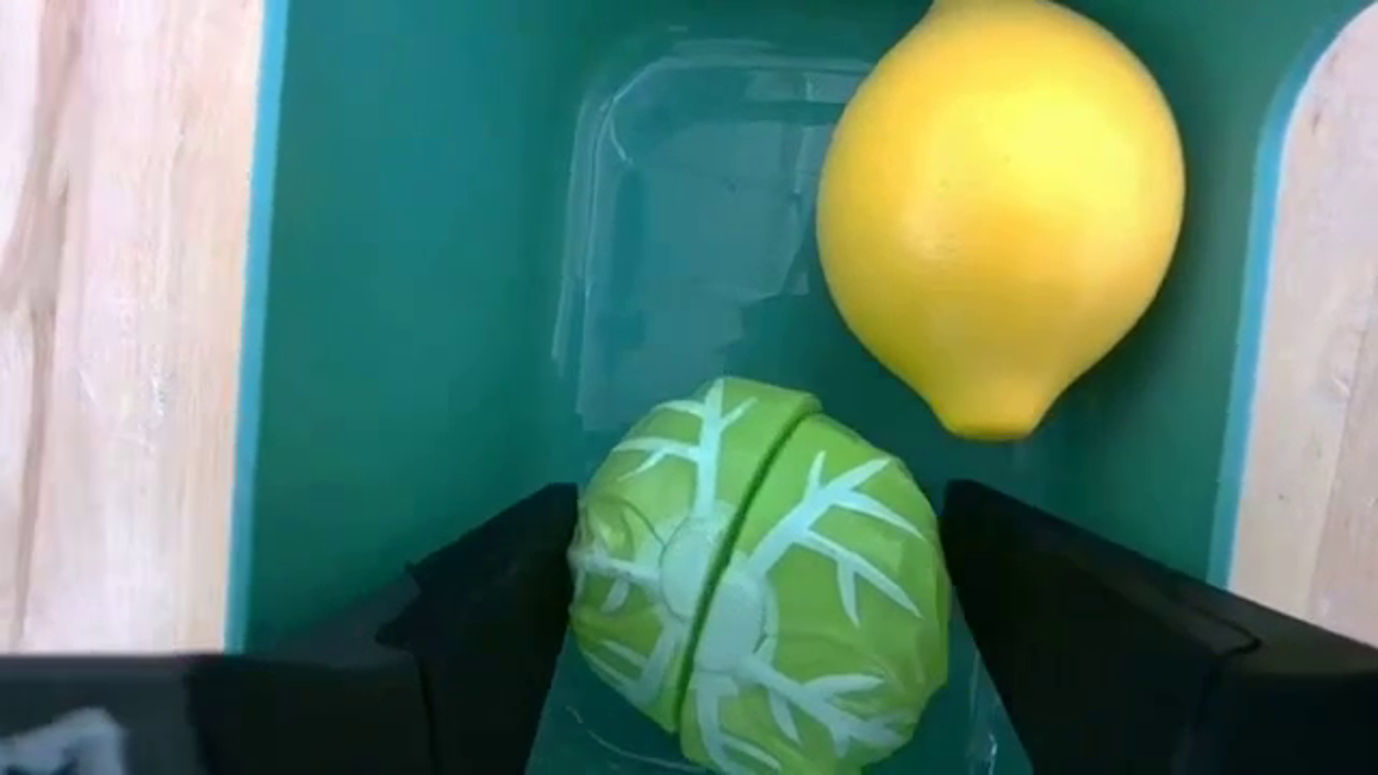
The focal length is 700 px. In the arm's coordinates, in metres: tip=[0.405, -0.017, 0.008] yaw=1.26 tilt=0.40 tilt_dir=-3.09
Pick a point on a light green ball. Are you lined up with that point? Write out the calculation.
Light green ball: pixel (752, 582)
Spot straight below the gripper: (759, 509)
Gap right in the picture ≈ 0.001 m
Gap up in the picture ≈ -0.004 m
Picture right, in the arm's axes = (cos(yaw), sin(yaw)) = (cos(1.26), sin(1.26)) = (0.306, 0.952)
Picture up, in the arm's axes = (-sin(yaw), cos(yaw)) = (-0.952, 0.306)
Move = gap right × picture right + gap up × picture up = 0.001 × (0.306, 0.952) + (-0.004) × (-0.952, 0.306) = (0.004, 0.000) m
Goal = tip + move = (0.405, -0.017) + (0.004, 0.000) = (0.409, -0.017) m
Distance to move = √(0.004² + 0.000²) = 0.004 m
Lined up (within 0.02 m)? 0.004 < 0.02, so yes
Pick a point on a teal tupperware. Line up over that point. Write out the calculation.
Teal tupperware: pixel (410, 257)
Spot straight below the gripper: (759, 509)
Gap right in the picture ≈ -0.044 m
Gap up in the picture ≈ 0.035 m
Picture right, in the arm's axes = (cos(yaw), sin(yaw)) = (cos(1.26), sin(1.26)) = (0.306, 0.952)
Picture up, in the arm's axes = (-sin(yaw), cos(yaw)) = (-0.952, 0.306)
Move = gap right × picture right + gap up × picture up = -0.044 × (0.306, 0.952) + 0.035 × (-0.952, 0.306) = (-0.047, -0.031) m
Goal = tip + move = (0.405, -0.017) + (-0.047, -0.031) = (0.358, -0.048) m
Distance to move = √((-0.047)² + (-0.031)²) = 0.056 m
Lined up before moving (within 0.02 m)? 0.056 ≥ 0.02, so no
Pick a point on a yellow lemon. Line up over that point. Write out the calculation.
Yellow lemon: pixel (1002, 205)
Spot straight below the gripper: (759, 509)
Gap right in the picture ≈ 0.029 m
Gap up in the picture ≈ 0.039 m
Picture right, in the arm's axes = (cos(yaw), sin(yaw)) = (cos(1.26), sin(1.26)) = (0.306, 0.952)
Picture up, in the arm's axes = (-sin(yaw), cos(yaw)) = (-0.952, 0.306)
Move = gap right × picture right + gap up × picture up = 0.029 × (0.306, 0.952) + 0.039 × (-0.952, 0.306) = (-0.028, 0.040) m
Goal = tip + move = (0.405, -0.017) + (-0.028, 0.040) = (0.377, 0.023) m
Distance to move = √((-0.028)² + 0.040²) = 0.049 m
Lined up before moving (within 0.02 m)? 0.049 ≥ 0.02, so no
